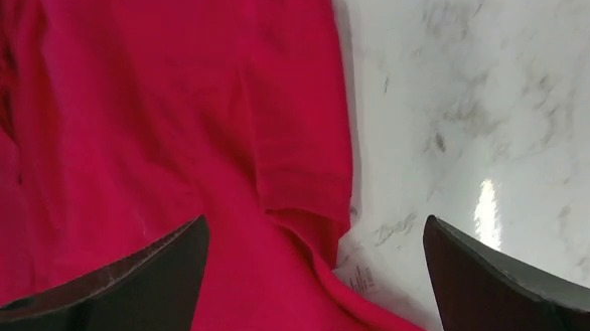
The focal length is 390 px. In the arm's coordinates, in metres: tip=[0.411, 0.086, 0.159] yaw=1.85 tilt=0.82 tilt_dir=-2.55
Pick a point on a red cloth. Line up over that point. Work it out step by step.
Red cloth: at (173, 83)
Going straight down, the gripper lands at: (380, 184)
Offset right in the picture ≈ -0.173 m
Offset up in the picture ≈ 0.082 m
Picture right, in the arm's axes = (cos(yaw), sin(yaw)) = (cos(1.85), sin(1.85)) = (-0.276, 0.961)
Picture up, in the arm's axes = (-sin(yaw), cos(yaw)) = (-0.961, -0.276)
Move = offset right × picture right + offset up × picture up = -0.173 × (-0.276, 0.961) + 0.082 × (-0.961, -0.276) = (-0.031, -0.189) m
Target = tip + move = (0.411, 0.086) + (-0.031, -0.189) = (0.380, -0.103) m
Distance to move = √((-0.031)² + (-0.189)²) = 0.192 m
Already lined up (within 0.02 m)? 0.192 ≥ 0.02, so no
